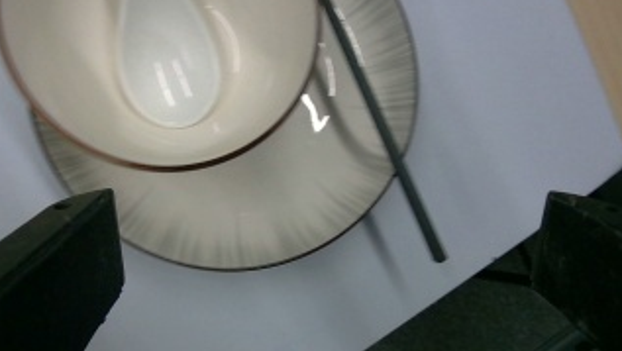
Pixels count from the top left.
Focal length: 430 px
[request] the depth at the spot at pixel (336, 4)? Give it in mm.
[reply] 223 mm
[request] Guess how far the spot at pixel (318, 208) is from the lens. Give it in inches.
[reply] 8.8 in
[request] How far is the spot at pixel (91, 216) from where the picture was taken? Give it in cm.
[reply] 7.6 cm
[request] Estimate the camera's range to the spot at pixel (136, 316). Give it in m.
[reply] 0.215 m
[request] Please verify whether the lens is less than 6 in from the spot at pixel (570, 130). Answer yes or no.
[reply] no
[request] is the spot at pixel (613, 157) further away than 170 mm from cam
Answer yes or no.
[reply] yes
